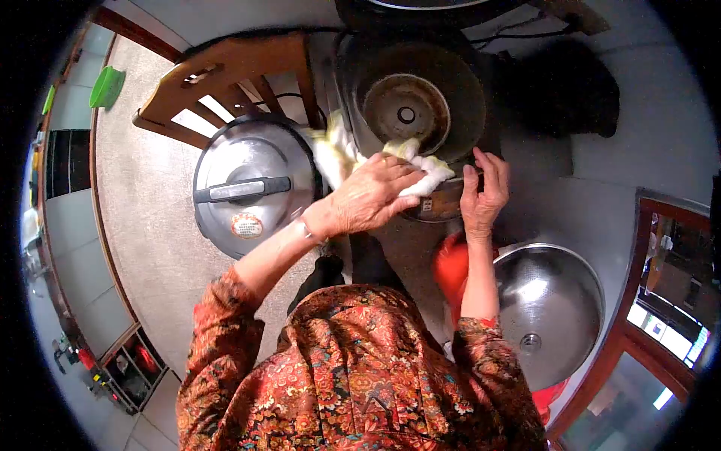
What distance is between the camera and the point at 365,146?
1.071ft

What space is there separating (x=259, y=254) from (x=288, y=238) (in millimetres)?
45

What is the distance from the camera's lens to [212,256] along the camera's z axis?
1230 millimetres

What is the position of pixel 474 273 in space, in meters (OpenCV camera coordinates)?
(0.164, 0.076, 0.355)

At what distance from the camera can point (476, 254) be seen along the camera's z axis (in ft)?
1.14

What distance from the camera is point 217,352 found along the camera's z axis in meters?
0.18

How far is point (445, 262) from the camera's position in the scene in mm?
1165

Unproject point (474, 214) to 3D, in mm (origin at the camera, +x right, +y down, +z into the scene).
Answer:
(145, -20, 319)

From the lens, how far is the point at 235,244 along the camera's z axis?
19.85 inches

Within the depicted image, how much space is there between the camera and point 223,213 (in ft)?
1.55

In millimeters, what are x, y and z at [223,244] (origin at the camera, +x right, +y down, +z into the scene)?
(-393, 43, 507)

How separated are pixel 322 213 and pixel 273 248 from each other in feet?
0.26

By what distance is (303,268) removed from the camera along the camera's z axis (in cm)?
130.0

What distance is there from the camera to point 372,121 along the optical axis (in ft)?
1.44
